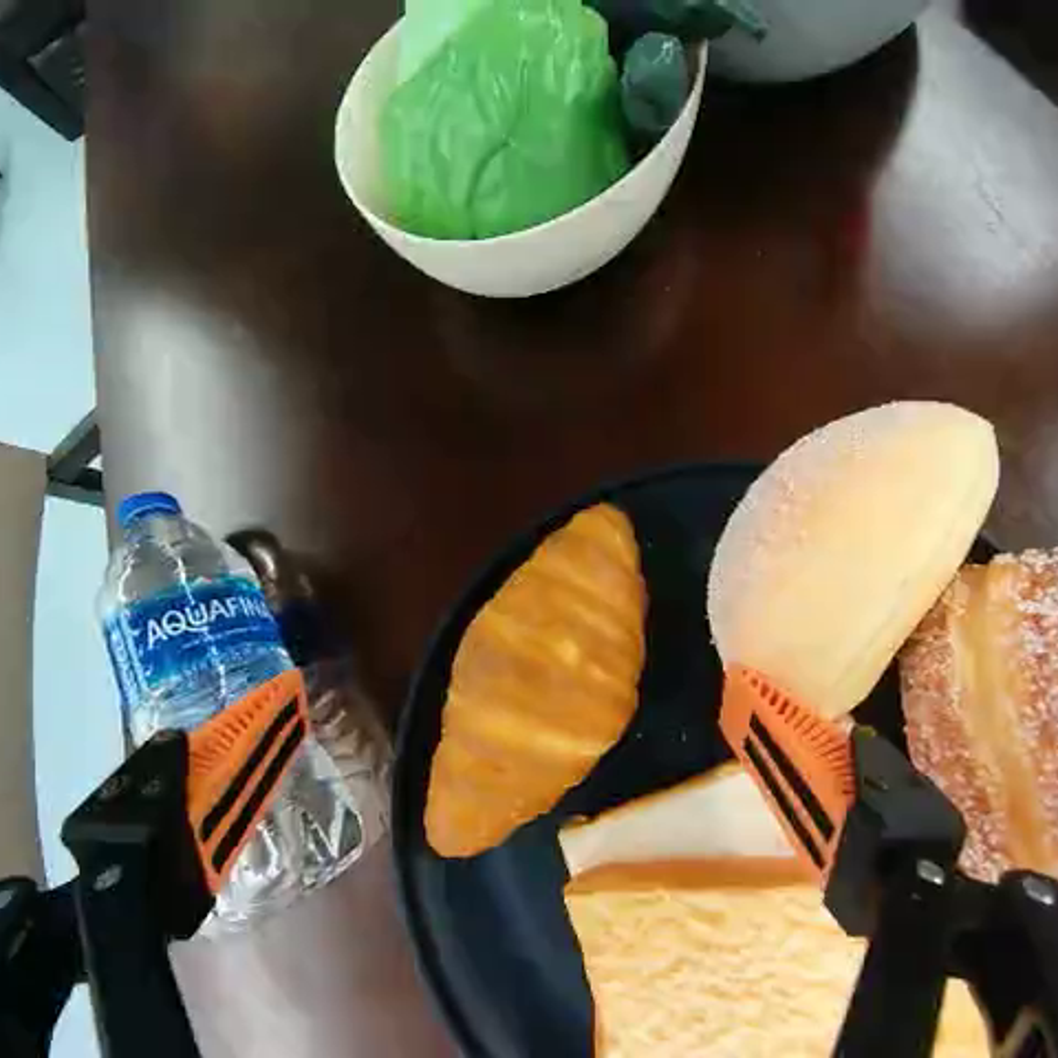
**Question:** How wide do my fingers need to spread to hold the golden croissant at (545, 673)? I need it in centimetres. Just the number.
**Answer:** 6.7

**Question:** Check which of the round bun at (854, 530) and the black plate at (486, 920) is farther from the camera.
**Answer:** black plate

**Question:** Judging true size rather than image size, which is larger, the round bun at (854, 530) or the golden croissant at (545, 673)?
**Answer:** golden croissant

